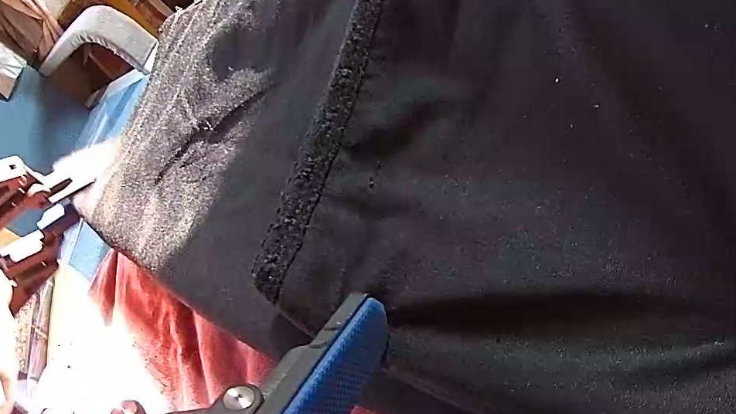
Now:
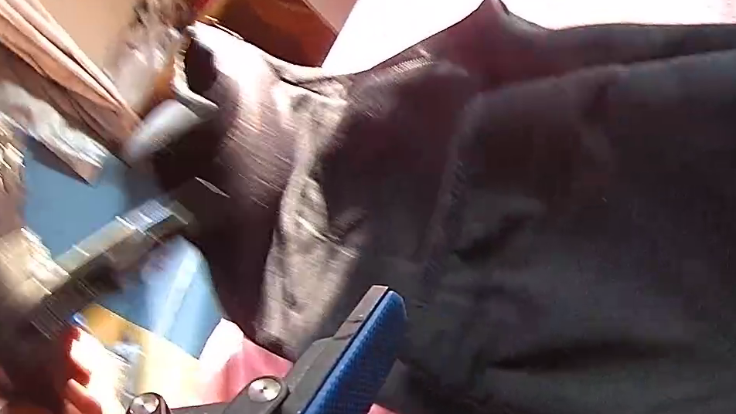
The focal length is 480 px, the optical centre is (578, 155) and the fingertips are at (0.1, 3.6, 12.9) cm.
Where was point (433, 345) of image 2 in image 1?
[310, 277]
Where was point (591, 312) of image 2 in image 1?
[541, 249]
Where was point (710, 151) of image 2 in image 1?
[710, 34]
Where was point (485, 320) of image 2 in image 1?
[383, 246]
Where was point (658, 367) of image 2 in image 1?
[627, 330]
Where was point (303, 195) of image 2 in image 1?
[186, 81]
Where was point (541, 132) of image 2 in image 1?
out of view
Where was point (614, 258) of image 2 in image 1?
[571, 174]
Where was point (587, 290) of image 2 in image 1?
[533, 217]
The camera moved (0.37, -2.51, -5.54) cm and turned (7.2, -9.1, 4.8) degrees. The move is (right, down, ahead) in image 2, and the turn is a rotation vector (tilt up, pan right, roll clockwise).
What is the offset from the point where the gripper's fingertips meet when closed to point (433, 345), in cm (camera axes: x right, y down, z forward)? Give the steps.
In image 1: (310, 277)
Lens distortion: too large to triangulate
Estimated depth ≈ 16.7 cm
Right of the camera ≈ -5.5 cm
Down from the camera ≈ 7.3 cm
Offset = (right, down, depth) − fingertips = (-5.5, 7.3, 16.7) − (0.1, 3.6, 12.9) = (-5.6, 3.7, 3.8) cm
Is that point where the fingertips would close? no
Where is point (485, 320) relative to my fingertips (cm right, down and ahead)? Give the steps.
In image 1: (383, 246)
Lens distortion: too large to triangulate
Estimated depth ≈ 16.8 cm
Right of the camera ≈ -3.5 cm
Down from the camera ≈ 6.1 cm
Offset = (right, down, depth) − fingertips = (-3.5, 6.1, 16.8) − (0.1, 3.6, 12.9) = (-3.6, 2.5, 3.9) cm
Is that point where the fingertips would close? no
